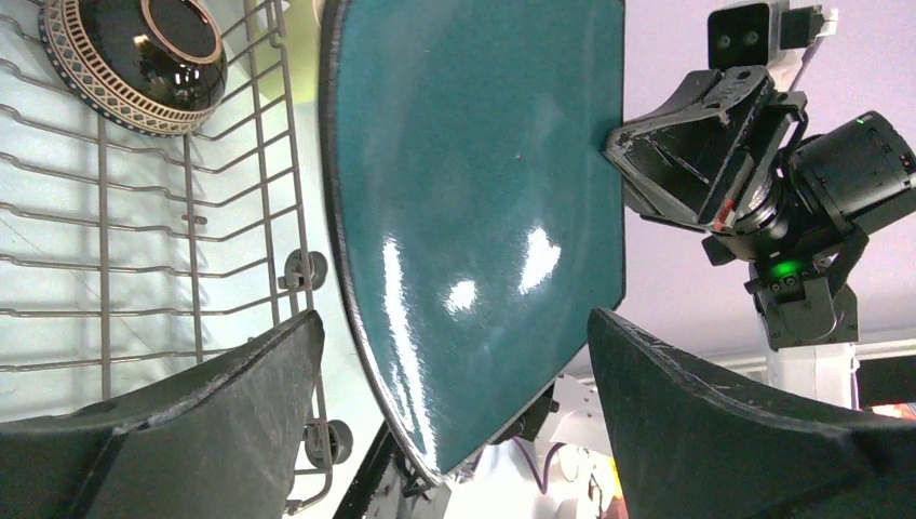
If the camera rolled a full turn around its lens axis, which side of the image would the dark brown bowl at (135, 54) be on, right or left? -> left
Measured horizontally, which side edge of the photo is a longer distance from the dark brown bowl at (135, 54): right or left? -> right
